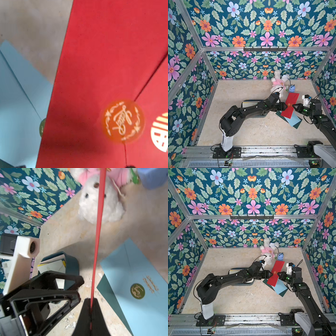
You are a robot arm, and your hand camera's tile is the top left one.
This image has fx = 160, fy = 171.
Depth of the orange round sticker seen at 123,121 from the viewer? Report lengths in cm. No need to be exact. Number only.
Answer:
11
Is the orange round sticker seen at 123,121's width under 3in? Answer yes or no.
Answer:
Yes
